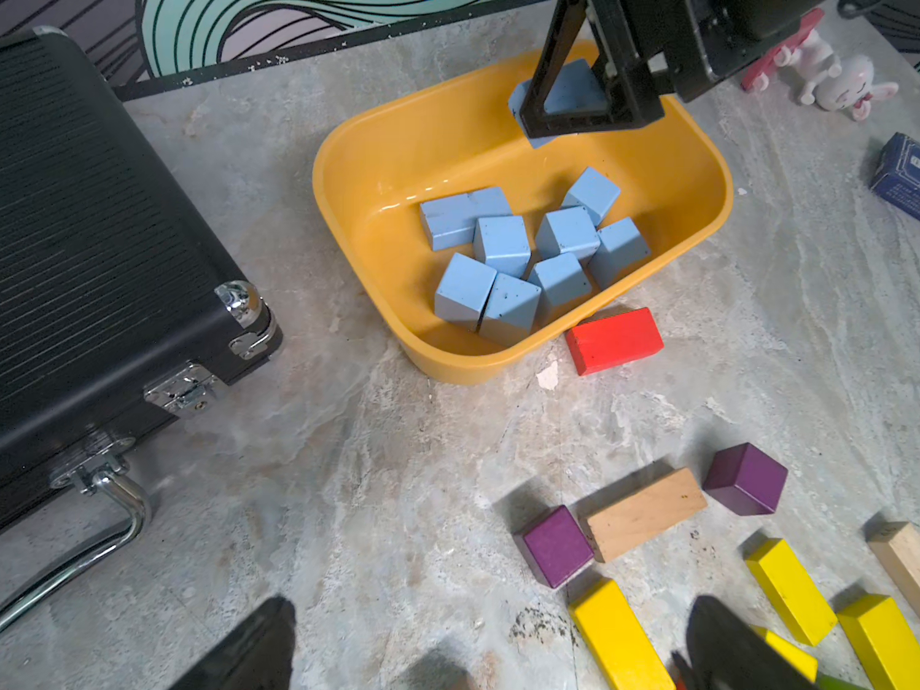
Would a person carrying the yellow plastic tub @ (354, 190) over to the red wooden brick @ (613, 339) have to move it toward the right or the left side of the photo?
right

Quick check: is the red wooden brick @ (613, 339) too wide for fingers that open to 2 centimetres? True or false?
true

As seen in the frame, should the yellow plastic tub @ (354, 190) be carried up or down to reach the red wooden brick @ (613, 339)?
down

